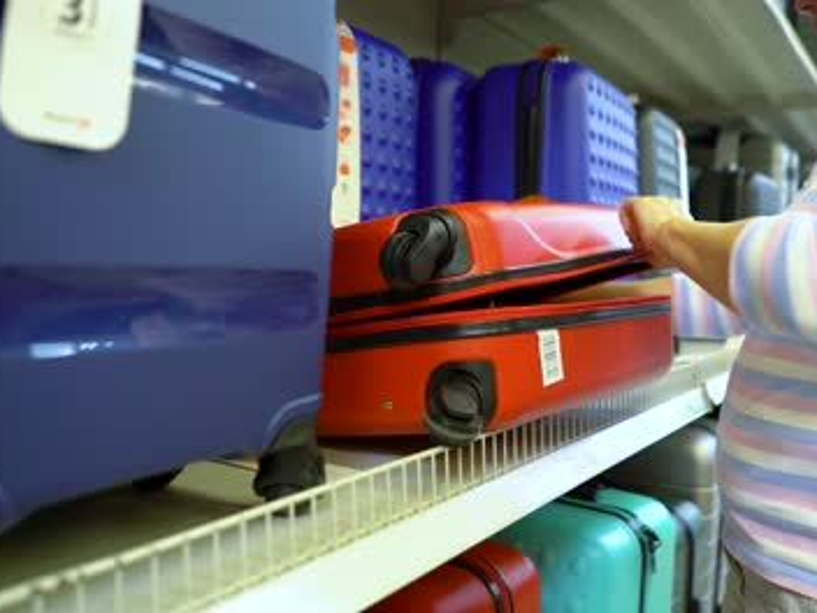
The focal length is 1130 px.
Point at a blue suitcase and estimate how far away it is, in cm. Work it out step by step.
Pixel: (386, 126)
Edges: (381, 40), (391, 214)
Size in the image = √((391 - 381)² + (214 - 40)²) = 174 px
Actual size ≈ 24.8 cm
Distance from the camera = focal length · actual size / size in the image = 1130 · 24.8 / 174 = 161.1 cm
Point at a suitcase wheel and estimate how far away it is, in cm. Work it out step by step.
Pixel: (425, 249)
Edges: (381, 272), (463, 231)
Size in the image = √((463 - 381)² + (272 - 231)²) = 92 px
Actual size ≈ 9.2 cm
Distance from the camera = focal length · actual size / size in the image = 1130 · 9.2 / 92 = 113.0 cm
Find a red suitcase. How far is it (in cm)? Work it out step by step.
Pixel: (481, 319)
Edges: (328, 347), (667, 296)
Size in the image = √((667 - 328)² + (347 - 296)²) = 343 px
Actual size ≈ 35.6 cm
Distance from the camera = focal length · actual size / size in the image = 1130 · 35.6 / 343 = 117.3 cm
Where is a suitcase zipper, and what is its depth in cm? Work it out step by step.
Pixel: (490, 328)
Edges: (328, 344), (669, 307)
Size in the image = √((669 - 328)² + (344 - 307)²) = 343 px
Actual size ≈ 34.5 cm
Distance from the camera = focal length · actual size / size in the image = 1130 · 34.5 / 343 = 113.7 cm
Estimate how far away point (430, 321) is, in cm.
114.5
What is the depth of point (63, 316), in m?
0.84
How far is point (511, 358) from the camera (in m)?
1.15
